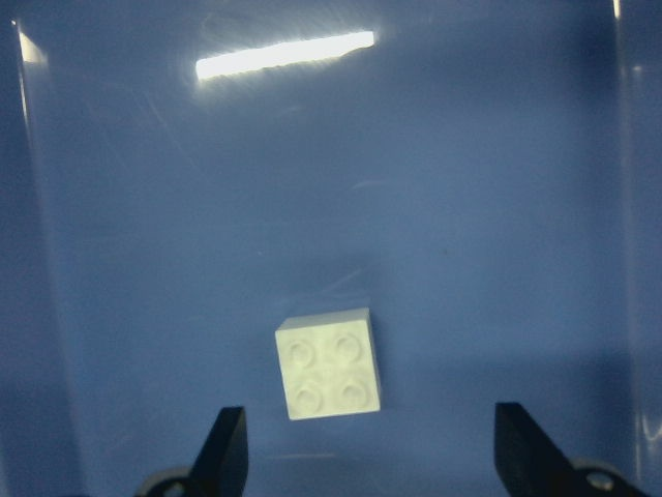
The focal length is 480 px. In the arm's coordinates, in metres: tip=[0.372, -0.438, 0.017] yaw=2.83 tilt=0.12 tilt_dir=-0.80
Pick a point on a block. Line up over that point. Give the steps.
Block: at (325, 349)
Going straight down, the gripper lands at: (368, 420)
Offset right in the image ≈ -0.014 m
Offset up in the image ≈ 0.025 m
Image right, in the arm's axes = (cos(yaw), sin(yaw)) = (cos(2.83), sin(2.83)) = (-0.952, 0.307)
Image up, in the arm's axes = (-sin(yaw), cos(yaw)) = (-0.307, -0.952)
Move = offset right · image right + offset up · image up = -0.014 · (-0.952, 0.307) + 0.025 · (-0.307, -0.952) = (0.006, -0.028) m
New position = tip + move = (0.372, -0.438) + (0.006, -0.028) = (0.378, -0.466) m
Length of the move = √(0.006² + (-0.028)²) = 0.029 m
Lined up already (within 0.02 m)? 0.029 ≥ 0.02, so no
